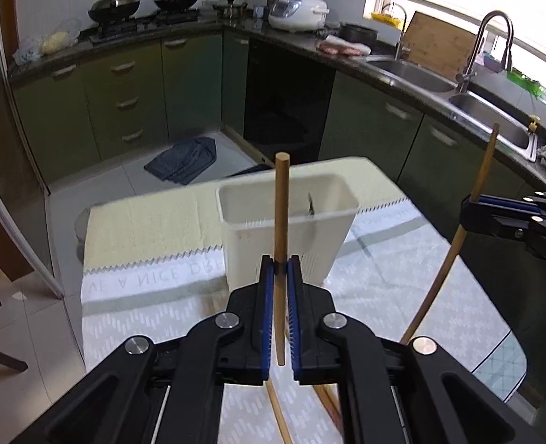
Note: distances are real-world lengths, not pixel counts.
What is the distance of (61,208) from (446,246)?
5.872ft

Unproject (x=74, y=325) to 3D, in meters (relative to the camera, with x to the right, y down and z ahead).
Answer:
(-0.823, 0.454, 0.938)

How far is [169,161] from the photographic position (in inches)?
67.27

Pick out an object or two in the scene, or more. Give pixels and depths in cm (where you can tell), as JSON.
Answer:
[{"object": "blue cloth", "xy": [183, 161], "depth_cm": 171.6}, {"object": "yellow mat", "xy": [151, 225], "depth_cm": 44.8}, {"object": "sink", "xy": [416, 74], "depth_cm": 105.4}, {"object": "white utensil holder", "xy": [294, 225]}, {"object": "table", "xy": [169, 308], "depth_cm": 35.5}]

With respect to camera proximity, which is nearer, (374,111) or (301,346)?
(301,346)

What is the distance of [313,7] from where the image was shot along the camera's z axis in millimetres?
1198

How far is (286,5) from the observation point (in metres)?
1.18

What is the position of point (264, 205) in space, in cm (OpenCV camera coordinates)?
(-1.0, -1.8, 32.0)

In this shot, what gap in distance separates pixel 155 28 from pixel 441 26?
153.7cm

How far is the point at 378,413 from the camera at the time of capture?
0.05 m

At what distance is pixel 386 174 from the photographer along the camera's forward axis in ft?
3.41

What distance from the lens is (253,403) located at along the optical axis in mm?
285

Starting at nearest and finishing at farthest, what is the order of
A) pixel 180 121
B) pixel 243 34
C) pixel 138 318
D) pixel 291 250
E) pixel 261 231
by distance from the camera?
1. pixel 261 231
2. pixel 291 250
3. pixel 138 318
4. pixel 243 34
5. pixel 180 121

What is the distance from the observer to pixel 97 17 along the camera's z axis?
1.07 metres

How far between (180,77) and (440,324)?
1.71 meters

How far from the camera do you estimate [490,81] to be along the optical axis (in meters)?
0.92

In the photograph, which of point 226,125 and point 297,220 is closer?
point 297,220

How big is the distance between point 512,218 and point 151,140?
73.64 inches
